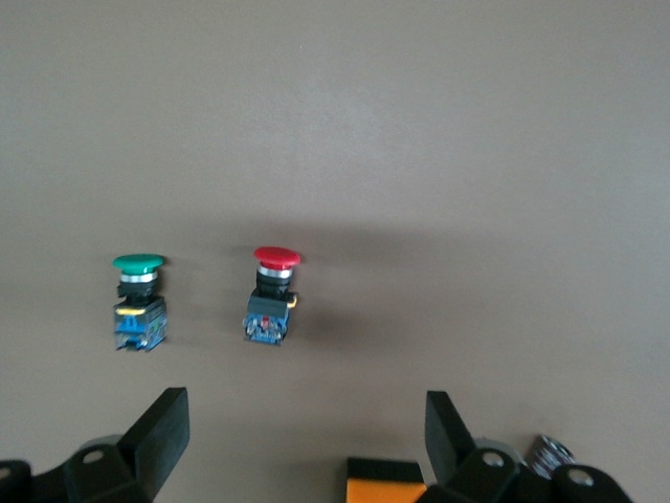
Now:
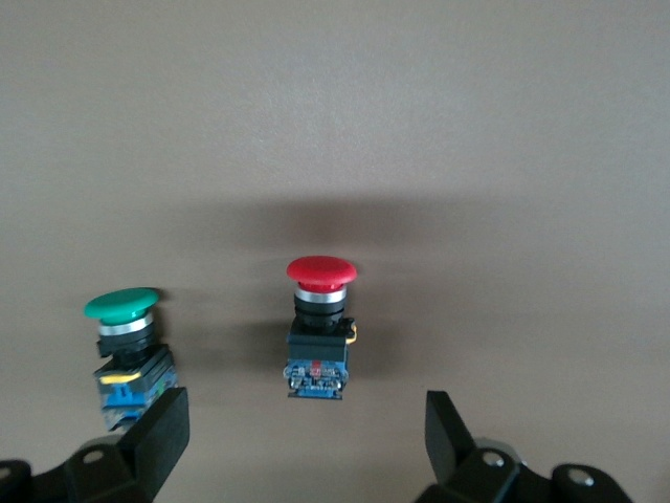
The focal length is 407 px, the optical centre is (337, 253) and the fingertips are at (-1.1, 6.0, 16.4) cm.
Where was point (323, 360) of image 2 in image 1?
[270, 316]
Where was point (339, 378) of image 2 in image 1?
[280, 330]
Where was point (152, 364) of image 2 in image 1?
[152, 306]
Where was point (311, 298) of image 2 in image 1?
[267, 272]
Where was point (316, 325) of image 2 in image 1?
[269, 292]
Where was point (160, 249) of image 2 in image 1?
[168, 229]
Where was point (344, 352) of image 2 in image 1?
[286, 313]
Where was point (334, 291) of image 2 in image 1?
[284, 270]
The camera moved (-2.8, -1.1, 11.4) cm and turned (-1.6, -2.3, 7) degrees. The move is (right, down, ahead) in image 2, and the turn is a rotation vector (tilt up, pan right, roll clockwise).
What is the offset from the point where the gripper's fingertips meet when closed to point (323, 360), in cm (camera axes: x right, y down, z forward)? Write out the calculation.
Match in image 1: (270, 316)
Lens distortion: small
With the camera's turn undone = (270, 316) rotated by (1.6, 2.3, -7) degrees = (294, 311)
Disparity in y = 311 - 360 = -49 px
Pixels from centre = 311 - 253 = 58 px
Depth = (focal length * move down - pixels from centre * move ahead) / disparity = (407 * (-1.1) - 58 * 11.4) / (-49) = (-447.7 - 661.2) / (-49) = -1108.9 / (-49) = 22.6 cm
Right of the camera = (x - centre x) * depth / focal length = (323 - 337) * 22.6 / 407 = -0.8 cm
Down from the camera = (y - centre y) * depth / focal length = (360 - 253) * 22.6 / 407 = 5.9 cm
Offset = (right, down, depth) - fingertips = (-0.8, 5.9, 22.6) - (-1.1, 6.0, 16.4) = (0.3, -0.1, 6.2) cm
Would closing now pinch that exact spot? no
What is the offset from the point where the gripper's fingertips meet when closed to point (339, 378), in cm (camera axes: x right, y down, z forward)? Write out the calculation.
Match in image 1: (280, 330)
Lens distortion: small
With the camera's turn undone = (280, 330) rotated by (1.6, 2.3, -7) degrees = (306, 323)
Disparity in y = 323 - 378 = -55 px
Pixels from centre = 323 - 253 = 70 px
Depth = (focal length * move down - pixels from centre * move ahead) / disparity = (407 * (-1.1) - 70 * 11.4) / (-55) = (-447.7 - 798) / (-55) = -1245.7 / (-55) = 22.6 cm
Right of the camera = (x - centre x) * depth / focal length = (339 - 337) * 22.6 / 407 = 0.1 cm
Down from the camera = (y - centre y) * depth / focal length = (378 - 253) * 22.6 / 407 = 6.9 cm
Offset = (right, down, depth) - fingertips = (0.1, 6.9, 22.6) - (-1.1, 6.0, 16.4) = (1.2, 0.9, 6.2) cm
Would closing now pinch that exact spot? no
